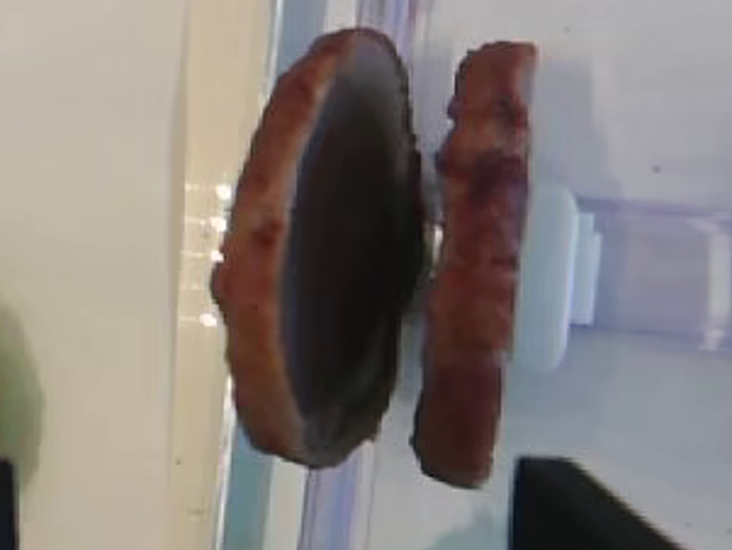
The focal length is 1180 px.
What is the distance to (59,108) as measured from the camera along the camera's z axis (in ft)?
1.004

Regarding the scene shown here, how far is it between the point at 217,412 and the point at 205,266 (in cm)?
3.8

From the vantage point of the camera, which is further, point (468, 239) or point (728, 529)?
point (728, 529)

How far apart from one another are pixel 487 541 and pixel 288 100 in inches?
5.50

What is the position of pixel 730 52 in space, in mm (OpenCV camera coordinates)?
(86, -53, 294)

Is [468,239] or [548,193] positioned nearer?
[468,239]

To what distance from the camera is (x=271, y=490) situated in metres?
0.308

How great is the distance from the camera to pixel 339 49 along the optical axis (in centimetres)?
23.1

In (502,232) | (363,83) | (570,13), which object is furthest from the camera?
(570,13)

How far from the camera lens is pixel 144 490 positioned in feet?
1.016

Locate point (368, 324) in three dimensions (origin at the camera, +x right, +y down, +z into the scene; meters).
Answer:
(0.000, 0.011, 0.258)

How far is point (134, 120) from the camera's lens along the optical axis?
0.305 m

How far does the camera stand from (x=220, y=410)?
1.005 ft

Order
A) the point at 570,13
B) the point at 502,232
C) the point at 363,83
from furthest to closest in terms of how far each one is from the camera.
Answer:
the point at 570,13 → the point at 363,83 → the point at 502,232

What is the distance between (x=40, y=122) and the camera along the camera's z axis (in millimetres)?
307

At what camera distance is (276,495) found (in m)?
0.308

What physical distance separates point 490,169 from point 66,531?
170 millimetres

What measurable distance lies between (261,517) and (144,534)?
32 mm

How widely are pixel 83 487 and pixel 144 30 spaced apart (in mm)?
122

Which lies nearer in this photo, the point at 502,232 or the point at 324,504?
the point at 502,232

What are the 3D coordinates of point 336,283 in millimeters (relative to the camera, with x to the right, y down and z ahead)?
(-6, 2, 236)

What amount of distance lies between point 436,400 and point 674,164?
11.4 centimetres

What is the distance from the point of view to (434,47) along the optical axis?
0.986ft
